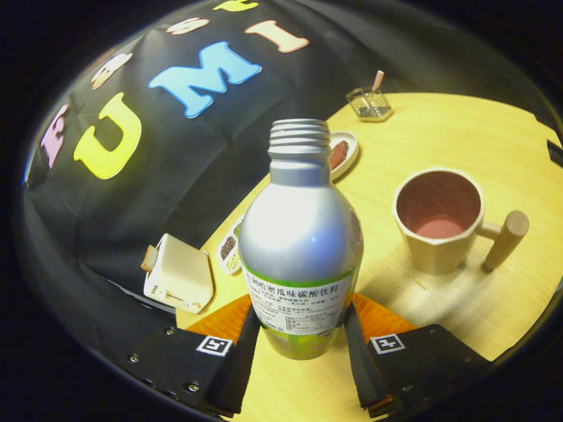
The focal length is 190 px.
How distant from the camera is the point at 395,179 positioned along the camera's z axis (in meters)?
0.293

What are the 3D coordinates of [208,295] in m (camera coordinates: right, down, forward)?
(-0.170, 0.215, 0.373)

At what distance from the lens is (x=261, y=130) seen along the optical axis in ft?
2.134

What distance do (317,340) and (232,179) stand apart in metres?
0.638

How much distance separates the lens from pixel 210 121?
56.8 cm

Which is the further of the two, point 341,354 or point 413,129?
point 413,129

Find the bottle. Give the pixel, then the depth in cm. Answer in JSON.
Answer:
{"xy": [300, 246], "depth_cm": 7.2}

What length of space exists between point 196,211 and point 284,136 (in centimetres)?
64.3

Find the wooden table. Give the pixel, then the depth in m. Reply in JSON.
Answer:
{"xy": [449, 135], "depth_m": 0.253}

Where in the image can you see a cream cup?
(440, 220)

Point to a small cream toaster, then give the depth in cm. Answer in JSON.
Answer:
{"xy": [179, 274], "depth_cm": 34.6}

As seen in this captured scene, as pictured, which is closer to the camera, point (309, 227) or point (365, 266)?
point (309, 227)

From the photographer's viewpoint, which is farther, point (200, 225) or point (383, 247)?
point (200, 225)

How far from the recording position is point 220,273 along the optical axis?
442 millimetres

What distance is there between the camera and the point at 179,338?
0.064 m

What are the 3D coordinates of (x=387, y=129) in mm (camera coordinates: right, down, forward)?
(262, -243, 393)

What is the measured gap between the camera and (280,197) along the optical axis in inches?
3.18

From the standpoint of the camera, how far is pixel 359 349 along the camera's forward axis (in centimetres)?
6.2

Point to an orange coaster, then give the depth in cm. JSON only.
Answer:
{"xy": [385, 319], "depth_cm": 8.4}

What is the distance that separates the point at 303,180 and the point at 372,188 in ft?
0.927

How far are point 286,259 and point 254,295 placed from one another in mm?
40

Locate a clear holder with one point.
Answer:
[369, 104]

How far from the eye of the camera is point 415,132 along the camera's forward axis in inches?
12.75
